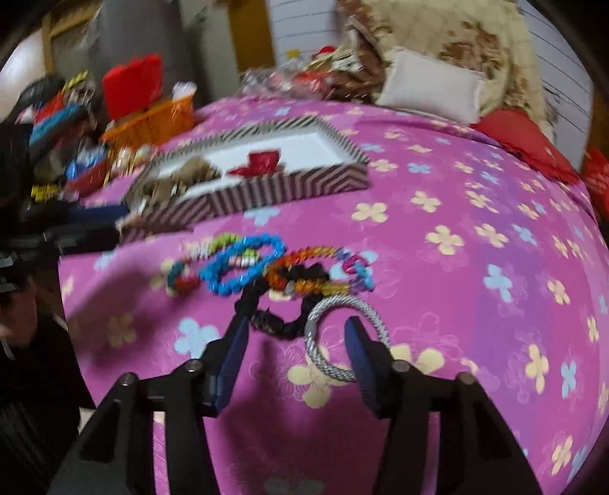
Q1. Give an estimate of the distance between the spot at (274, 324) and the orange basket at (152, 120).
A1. Approximately 693 mm.

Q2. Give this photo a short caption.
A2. Gripper above bracelets on a floral bedspread

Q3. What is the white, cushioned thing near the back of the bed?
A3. A pillow

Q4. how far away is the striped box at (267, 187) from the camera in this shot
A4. Approximately 235 mm.

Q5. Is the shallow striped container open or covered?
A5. Open

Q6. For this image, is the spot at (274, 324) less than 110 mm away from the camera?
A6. No.

